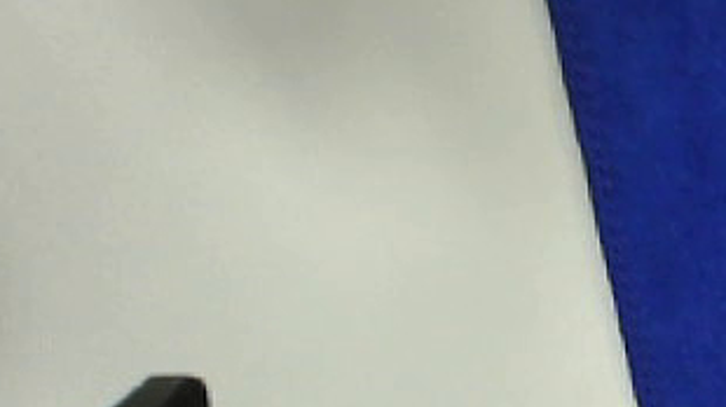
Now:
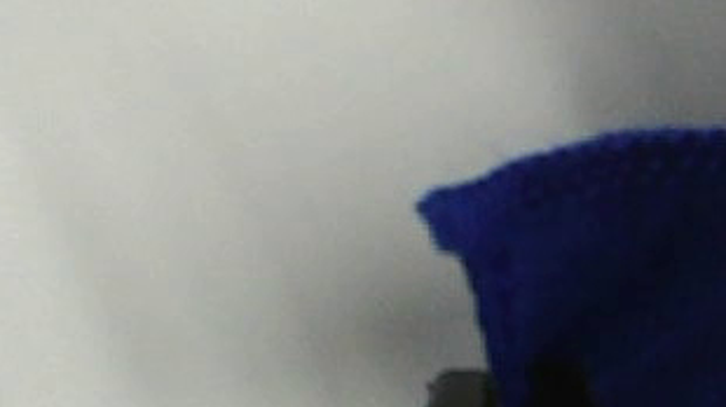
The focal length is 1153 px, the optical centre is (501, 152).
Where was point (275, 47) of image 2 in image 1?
out of view
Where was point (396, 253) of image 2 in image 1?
out of view
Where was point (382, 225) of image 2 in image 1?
out of view
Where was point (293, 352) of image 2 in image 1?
out of view
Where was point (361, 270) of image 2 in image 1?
out of view
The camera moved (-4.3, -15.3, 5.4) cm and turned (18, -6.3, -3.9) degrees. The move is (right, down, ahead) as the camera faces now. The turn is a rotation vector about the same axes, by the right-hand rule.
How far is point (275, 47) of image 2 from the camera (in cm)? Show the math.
Match in image 1: out of view, so can't triangulate
Estimated depth ≈ 18.2 cm
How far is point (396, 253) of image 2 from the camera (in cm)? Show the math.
Match in image 1: out of view, so can't triangulate
Estimated depth ≈ 18.0 cm
